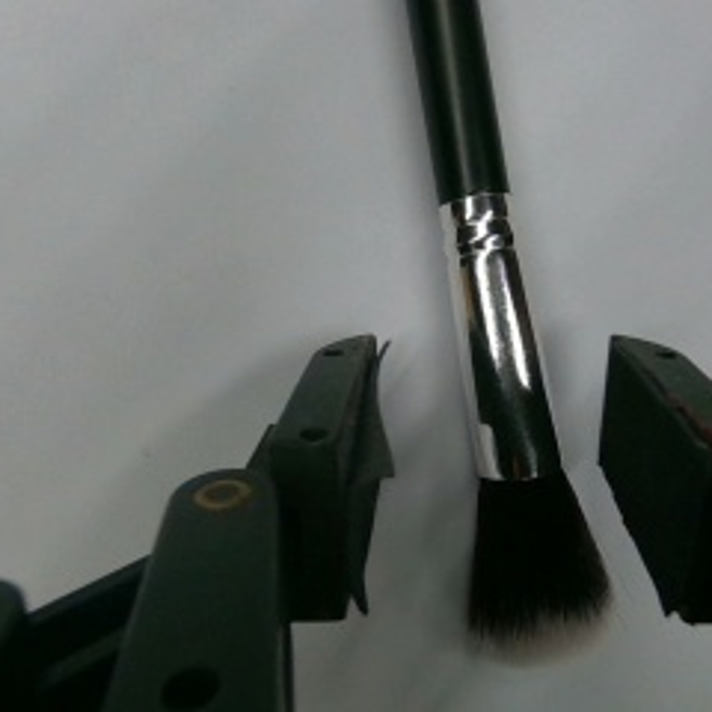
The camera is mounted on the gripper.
Prompt: How far apart, point to point, are the makeup brush at pixel [538, 579] and the silver ferrule at pixel [505, 396] (cm)?
Response: 2.9 cm

Prompt: What's the minimum gripper opening that fits around the silver ferrule (cm)?
Response: 1.1 cm

Prompt: What's the range from the camera to the silver ferrule (cm)?
Response: 10.3 cm

Prompt: Tell me how far into the scene the makeup brush sits, measured from the camera. I need it in cm.
Response: 10.1 cm

